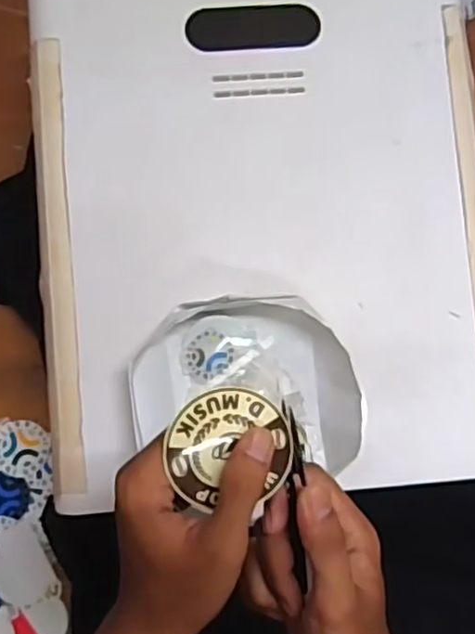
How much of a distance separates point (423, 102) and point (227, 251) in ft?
0.74

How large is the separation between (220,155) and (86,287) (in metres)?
0.17

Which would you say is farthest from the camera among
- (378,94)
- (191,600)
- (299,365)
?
(378,94)

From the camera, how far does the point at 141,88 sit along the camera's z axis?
0.61 meters

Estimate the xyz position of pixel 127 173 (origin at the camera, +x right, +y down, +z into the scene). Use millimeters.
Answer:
(-97, -126, 596)

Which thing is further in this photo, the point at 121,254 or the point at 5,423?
the point at 5,423

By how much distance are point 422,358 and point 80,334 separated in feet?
0.97

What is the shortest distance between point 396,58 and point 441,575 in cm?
51.4

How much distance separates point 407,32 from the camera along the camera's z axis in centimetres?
63.0

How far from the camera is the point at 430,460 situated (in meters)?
0.55

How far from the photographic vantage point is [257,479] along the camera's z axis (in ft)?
1.05

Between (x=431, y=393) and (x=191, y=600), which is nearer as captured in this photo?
(x=191, y=600)

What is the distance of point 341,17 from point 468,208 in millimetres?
211

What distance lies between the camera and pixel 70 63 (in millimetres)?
613

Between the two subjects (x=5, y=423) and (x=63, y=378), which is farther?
(x=5, y=423)

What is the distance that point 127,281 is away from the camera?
576 millimetres

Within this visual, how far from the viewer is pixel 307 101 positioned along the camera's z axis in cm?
61.4

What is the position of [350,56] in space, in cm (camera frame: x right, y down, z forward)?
(10.3, -23.6, 62.3)

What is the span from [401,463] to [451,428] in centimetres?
5.5

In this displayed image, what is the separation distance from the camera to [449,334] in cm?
57.4

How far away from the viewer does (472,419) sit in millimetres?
562

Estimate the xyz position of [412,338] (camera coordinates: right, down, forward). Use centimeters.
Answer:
(15.3, 1.9, 57.4)

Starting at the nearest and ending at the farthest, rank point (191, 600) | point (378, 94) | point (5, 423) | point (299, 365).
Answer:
point (191, 600) → point (299, 365) → point (378, 94) → point (5, 423)
